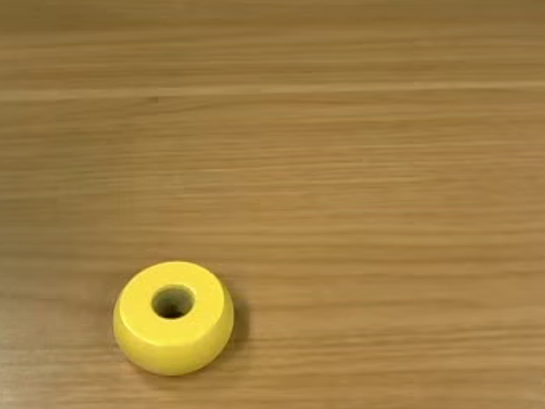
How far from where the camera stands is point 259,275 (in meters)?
0.293

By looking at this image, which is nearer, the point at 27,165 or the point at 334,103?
the point at 27,165

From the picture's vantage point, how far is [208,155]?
14.00 inches

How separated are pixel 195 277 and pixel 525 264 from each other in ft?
0.514

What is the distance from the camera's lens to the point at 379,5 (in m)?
0.505

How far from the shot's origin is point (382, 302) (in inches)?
11.13

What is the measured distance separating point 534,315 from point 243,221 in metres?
0.141

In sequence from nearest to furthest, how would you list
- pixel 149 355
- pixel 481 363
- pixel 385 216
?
pixel 149 355 → pixel 481 363 → pixel 385 216

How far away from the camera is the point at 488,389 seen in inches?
9.97

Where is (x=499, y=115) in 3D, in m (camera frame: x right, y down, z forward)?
(0.143, -0.056, 0.393)

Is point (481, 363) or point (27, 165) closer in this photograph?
point (481, 363)

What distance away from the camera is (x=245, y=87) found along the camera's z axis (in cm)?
41.1

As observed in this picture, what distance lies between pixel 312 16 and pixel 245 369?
320 millimetres

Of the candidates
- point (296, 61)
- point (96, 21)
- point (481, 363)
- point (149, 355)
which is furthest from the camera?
point (96, 21)

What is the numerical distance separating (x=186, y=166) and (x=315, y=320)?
12.3cm

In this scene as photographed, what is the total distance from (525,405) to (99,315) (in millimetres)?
177

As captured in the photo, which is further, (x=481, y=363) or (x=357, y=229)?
(x=357, y=229)

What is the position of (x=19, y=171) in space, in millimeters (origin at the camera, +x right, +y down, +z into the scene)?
(-141, -18, 342)

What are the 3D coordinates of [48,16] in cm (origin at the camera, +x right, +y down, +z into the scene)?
(-18.0, -15.1, 48.2)

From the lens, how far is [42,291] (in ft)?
0.924

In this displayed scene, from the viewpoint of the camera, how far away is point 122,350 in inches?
10.30

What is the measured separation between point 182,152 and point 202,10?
18.8 cm

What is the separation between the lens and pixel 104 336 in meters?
0.265
